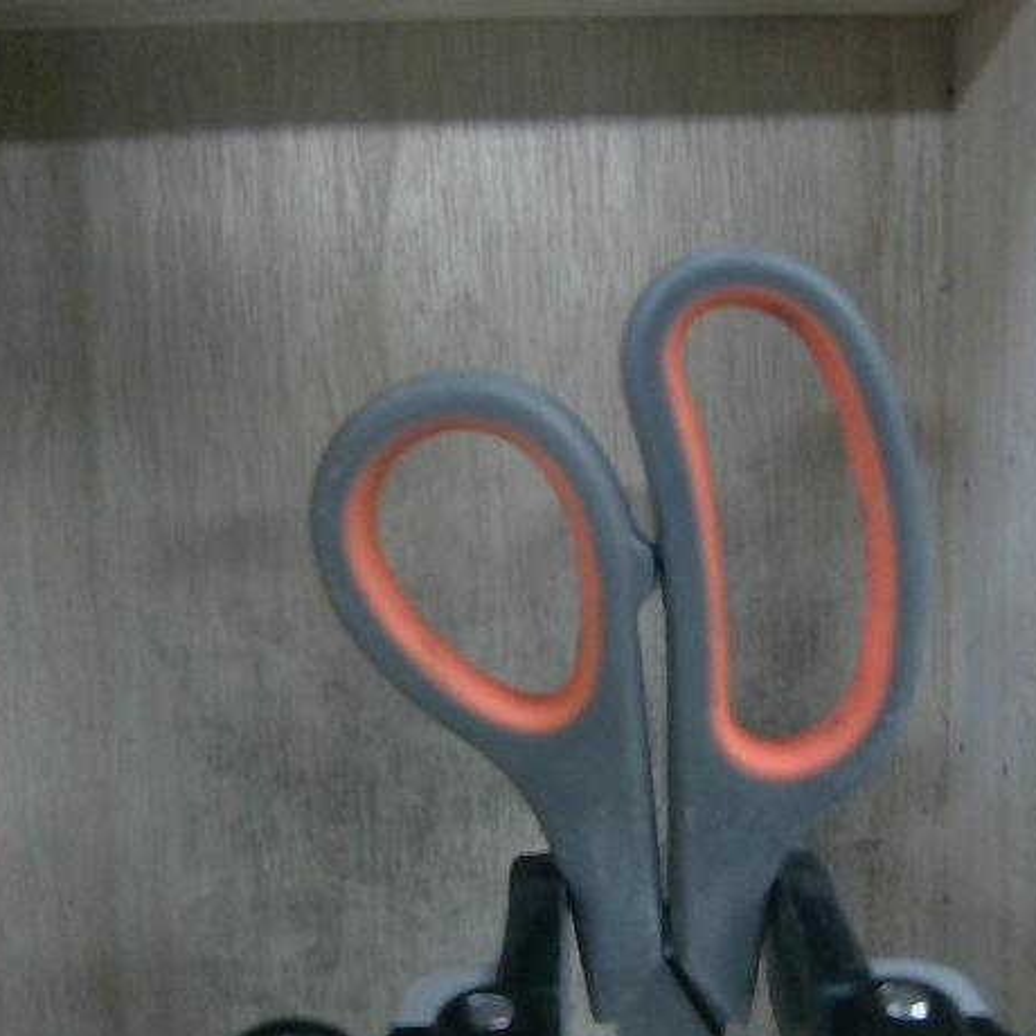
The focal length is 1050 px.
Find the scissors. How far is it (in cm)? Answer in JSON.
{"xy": [670, 944], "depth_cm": 14.1}
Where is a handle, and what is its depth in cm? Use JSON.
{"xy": [726, 850], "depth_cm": 13.6}
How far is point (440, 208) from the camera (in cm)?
17.8
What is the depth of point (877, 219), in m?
0.182
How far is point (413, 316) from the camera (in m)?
0.180
